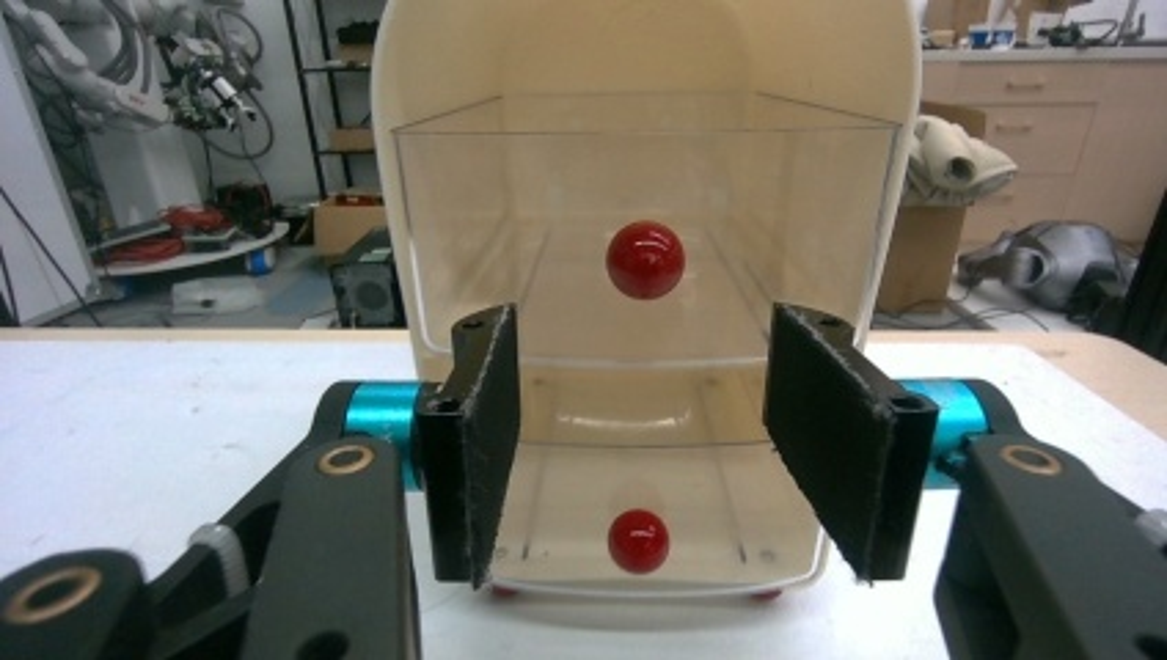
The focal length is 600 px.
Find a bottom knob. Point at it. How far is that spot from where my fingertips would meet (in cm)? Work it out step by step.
Where the fingertips would meet: pixel (630, 364), depth ≈ 11.2 cm
Bottom knob: pixel (637, 540), depth ≈ 16.1 cm
Forward = object depth - fingertip depth = 16.1 - 11.2 = 4.9 cm
Right of the fingertips ≈ 0.6 cm
Down from the fingertips ≈ 5.0 cm
Total distance = √(forward² + right² + down²) = √(4.9² + 0.6² + 5.0²) = 7.0 cm
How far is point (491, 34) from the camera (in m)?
0.244
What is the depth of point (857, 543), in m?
0.077
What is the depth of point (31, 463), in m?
0.298
